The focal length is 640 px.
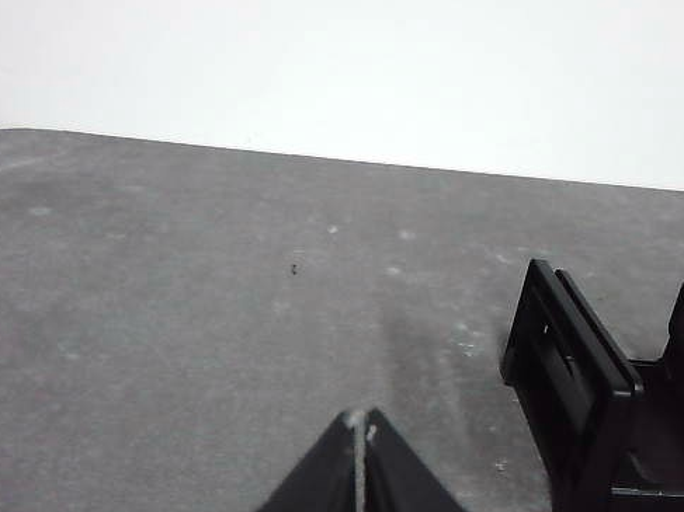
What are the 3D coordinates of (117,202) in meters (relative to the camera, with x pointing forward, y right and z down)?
(0.557, -0.193, -0.046)

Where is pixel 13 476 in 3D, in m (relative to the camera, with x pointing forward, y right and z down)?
(0.279, -0.142, 0.096)

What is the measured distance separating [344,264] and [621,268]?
235 millimetres

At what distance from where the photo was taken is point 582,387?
28.7 centimetres

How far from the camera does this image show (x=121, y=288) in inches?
16.84

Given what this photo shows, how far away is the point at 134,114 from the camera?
0.704m

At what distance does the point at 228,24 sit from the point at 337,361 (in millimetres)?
429

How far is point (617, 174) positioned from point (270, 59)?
0.407 meters

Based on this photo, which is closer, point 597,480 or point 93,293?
point 597,480

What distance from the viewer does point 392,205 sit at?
2.001 feet

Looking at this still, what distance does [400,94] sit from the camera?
0.689m

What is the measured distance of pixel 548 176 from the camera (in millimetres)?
726

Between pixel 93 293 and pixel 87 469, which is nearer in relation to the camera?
pixel 87 469

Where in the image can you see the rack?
(645, 425)

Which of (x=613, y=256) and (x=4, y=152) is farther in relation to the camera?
(x=4, y=152)

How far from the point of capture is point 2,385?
1.087 ft

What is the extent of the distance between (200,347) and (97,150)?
375 millimetres

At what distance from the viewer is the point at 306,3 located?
2.140ft
